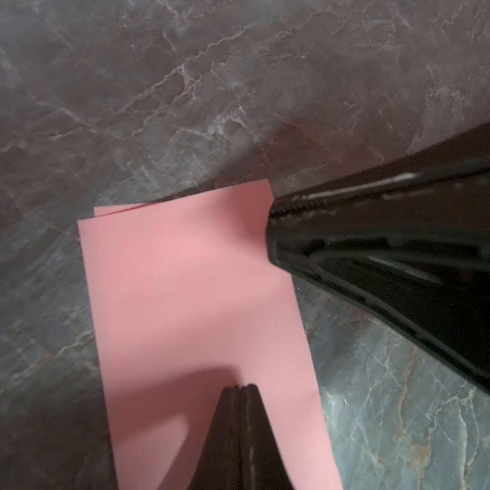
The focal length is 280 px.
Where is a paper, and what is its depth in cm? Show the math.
Location: (198, 324)
Opposite edges: (101, 369), (304, 334)
Apparent span = √((304 - 101)² + (369 - 334)²) = 206 px
Real span ≈ 7.6 cm
Distance = focal length × real span / apparent span = 280 × 7.6 / 206 = 10.3 cm
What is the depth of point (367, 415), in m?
0.116
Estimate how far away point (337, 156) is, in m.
0.150
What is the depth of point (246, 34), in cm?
15.1
